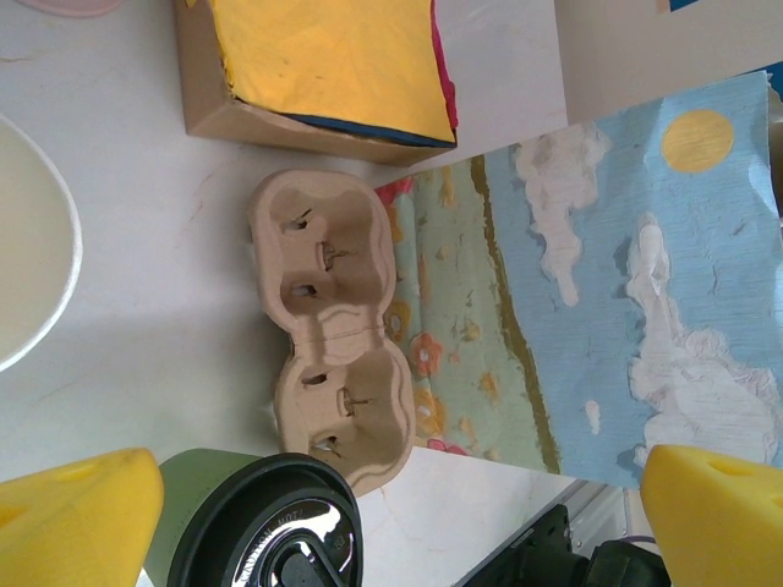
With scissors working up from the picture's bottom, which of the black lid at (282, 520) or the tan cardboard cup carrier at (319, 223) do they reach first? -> The black lid.
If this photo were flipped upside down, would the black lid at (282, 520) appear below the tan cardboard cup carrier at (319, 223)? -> No.
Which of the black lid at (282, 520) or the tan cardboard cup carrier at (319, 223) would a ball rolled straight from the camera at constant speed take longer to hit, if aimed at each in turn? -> The tan cardboard cup carrier.
